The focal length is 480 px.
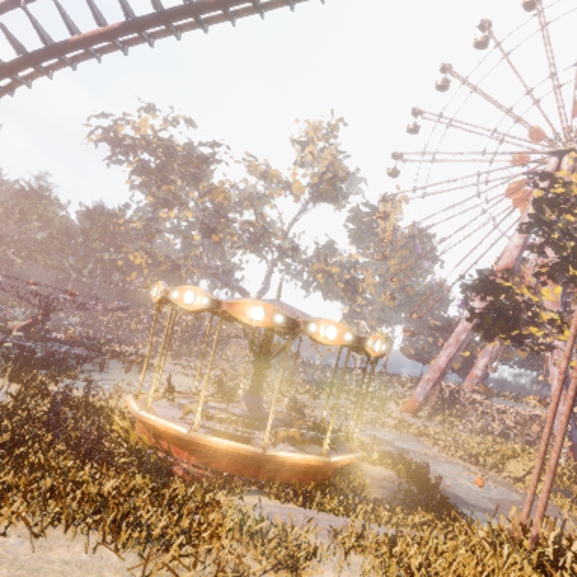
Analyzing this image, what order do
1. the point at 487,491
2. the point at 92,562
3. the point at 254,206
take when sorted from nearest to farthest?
the point at 92,562
the point at 487,491
the point at 254,206

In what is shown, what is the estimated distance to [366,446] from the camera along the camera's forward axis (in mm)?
21446

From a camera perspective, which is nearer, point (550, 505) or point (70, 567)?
point (70, 567)

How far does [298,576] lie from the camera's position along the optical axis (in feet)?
18.5

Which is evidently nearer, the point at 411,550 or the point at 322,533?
the point at 411,550

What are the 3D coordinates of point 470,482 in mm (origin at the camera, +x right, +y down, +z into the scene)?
(9328, 10013, 23255)

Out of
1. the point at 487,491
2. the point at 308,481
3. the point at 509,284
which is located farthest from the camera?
the point at 509,284

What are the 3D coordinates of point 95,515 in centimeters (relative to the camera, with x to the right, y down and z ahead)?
(-258, 308, 617)

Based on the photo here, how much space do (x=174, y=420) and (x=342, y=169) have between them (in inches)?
2150

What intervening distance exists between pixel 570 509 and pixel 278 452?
1868 centimetres

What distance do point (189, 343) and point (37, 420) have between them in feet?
143

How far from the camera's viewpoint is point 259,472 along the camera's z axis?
1253 centimetres

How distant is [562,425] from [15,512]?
925cm

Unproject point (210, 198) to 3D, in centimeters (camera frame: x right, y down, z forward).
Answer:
(-887, -976, 5817)

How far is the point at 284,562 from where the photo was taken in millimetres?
6108

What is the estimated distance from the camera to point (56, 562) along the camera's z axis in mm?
5146

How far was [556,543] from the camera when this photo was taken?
31.6ft

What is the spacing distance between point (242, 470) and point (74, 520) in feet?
22.2

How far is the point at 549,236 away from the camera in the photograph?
31583mm

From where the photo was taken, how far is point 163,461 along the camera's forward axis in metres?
13.1

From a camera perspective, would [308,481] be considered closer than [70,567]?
No

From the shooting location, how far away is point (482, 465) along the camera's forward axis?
28873mm

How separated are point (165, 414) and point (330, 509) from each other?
5894 millimetres
